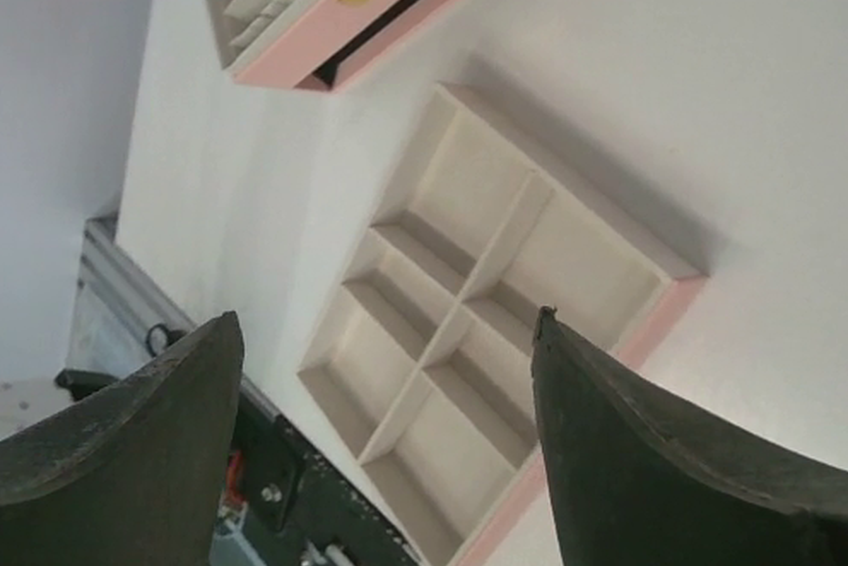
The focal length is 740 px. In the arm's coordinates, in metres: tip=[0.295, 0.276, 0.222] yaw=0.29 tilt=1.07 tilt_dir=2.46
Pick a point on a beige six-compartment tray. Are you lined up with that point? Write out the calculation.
Beige six-compartment tray: at (494, 240)
Spot straight below the gripper: (762, 260)
Error right in the picture ≈ -0.117 m
Error up in the picture ≈ 0.004 m
Picture right, in the arm's axes = (cos(yaw), sin(yaw)) = (cos(0.29), sin(0.29)) = (0.958, 0.286)
Picture up, in the arm's axes = (-sin(yaw), cos(yaw)) = (-0.286, 0.958)
Move = error right × picture right + error up × picture up = -0.117 × (0.958, 0.286) + 0.004 × (-0.286, 0.958) = (-0.113, -0.030) m
Target = tip + move = (0.295, 0.276) + (-0.113, -0.030) = (0.182, 0.246) m
Length of the move = √((-0.113)² + (-0.030)²) = 0.117 m
Lined up (within 0.02 m)? 0.117 ≥ 0.02, so no
